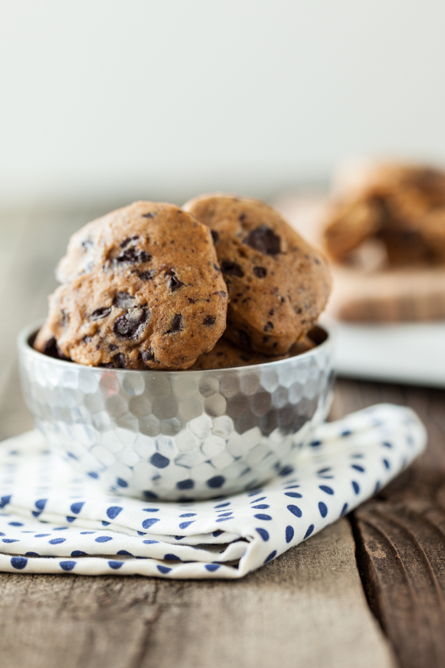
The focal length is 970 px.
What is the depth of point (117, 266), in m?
0.362
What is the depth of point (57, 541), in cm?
35.1
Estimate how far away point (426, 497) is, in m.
0.413
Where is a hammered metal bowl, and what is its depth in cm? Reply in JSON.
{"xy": [178, 419], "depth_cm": 36.4}
